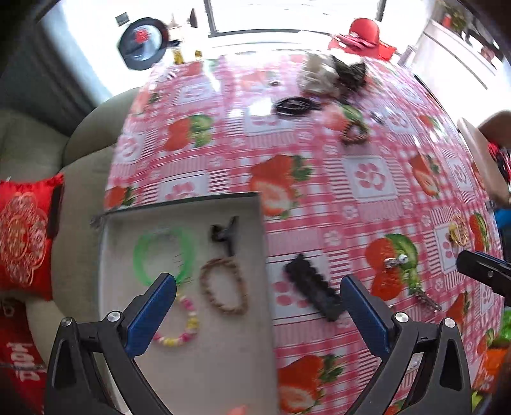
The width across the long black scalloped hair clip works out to 29 mm.
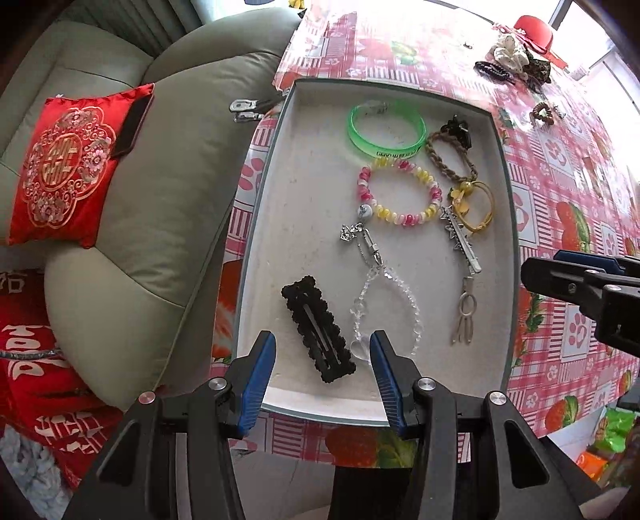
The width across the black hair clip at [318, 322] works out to 27 mm.
